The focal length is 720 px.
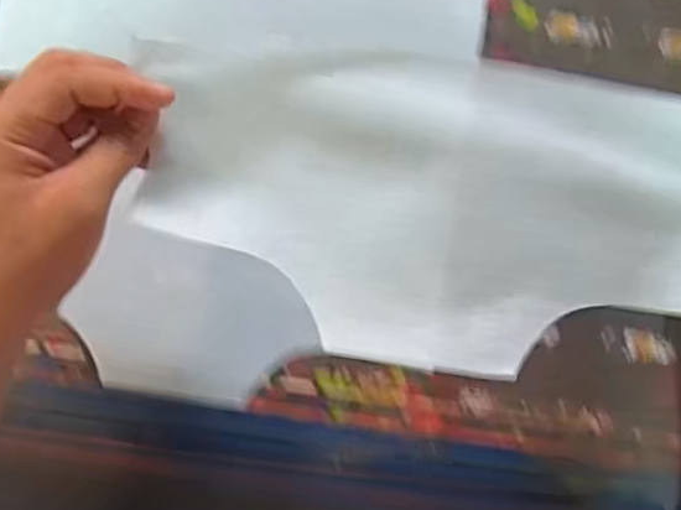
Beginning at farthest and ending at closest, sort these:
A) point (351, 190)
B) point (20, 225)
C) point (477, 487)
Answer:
1. point (477, 487)
2. point (351, 190)
3. point (20, 225)

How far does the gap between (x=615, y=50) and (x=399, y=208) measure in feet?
0.719

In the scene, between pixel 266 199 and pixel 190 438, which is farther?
pixel 190 438

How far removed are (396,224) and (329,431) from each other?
0.546 feet

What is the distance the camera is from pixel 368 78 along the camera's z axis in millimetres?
361

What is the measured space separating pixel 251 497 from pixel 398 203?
0.758ft

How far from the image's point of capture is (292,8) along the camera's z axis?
0.474 meters

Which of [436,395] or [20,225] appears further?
[436,395]

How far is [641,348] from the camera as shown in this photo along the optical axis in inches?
17.73

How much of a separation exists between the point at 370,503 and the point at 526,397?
0.120 m

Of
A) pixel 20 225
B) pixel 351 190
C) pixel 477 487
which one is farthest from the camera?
pixel 477 487

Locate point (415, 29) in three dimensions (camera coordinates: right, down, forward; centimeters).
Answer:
(4.9, -14.8, 47.1)

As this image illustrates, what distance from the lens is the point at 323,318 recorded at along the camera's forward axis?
34.3cm

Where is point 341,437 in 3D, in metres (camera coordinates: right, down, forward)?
(0.001, 0.115, 0.454)

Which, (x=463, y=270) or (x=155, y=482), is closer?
(x=463, y=270)

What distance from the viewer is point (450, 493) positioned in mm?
450

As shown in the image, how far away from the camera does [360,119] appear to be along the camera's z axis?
36.0cm

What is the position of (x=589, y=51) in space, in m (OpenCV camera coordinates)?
(0.164, -0.134, 0.466)

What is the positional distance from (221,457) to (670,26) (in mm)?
409

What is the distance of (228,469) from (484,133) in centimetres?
27.3

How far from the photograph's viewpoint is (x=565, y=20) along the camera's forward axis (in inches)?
18.42

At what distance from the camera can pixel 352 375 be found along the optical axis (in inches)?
17.82

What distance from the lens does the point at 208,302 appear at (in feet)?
1.505
